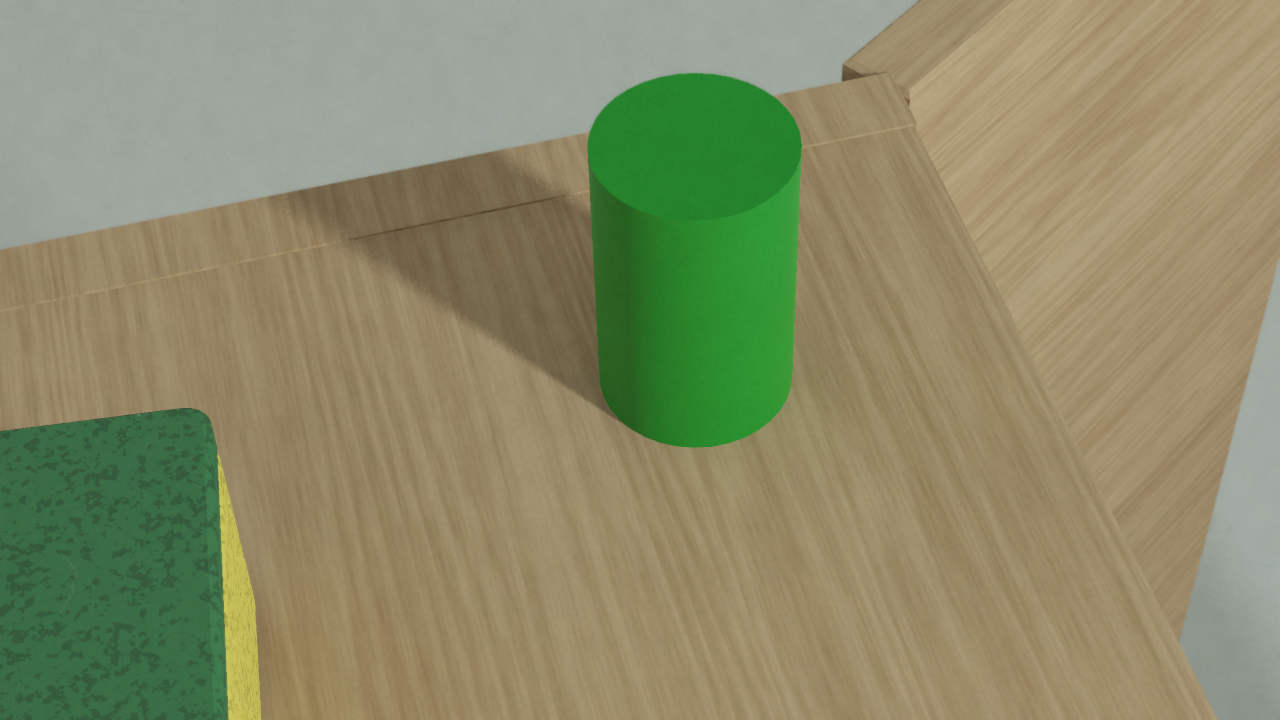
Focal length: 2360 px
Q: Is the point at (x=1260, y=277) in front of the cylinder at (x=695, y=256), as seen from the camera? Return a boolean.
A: false
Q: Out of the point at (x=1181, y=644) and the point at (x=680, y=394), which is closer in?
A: The point at (x=680, y=394) is in front.
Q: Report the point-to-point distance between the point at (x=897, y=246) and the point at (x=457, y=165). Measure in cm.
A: It comes to 7.1cm.
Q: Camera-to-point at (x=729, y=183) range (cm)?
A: About 30.7cm.
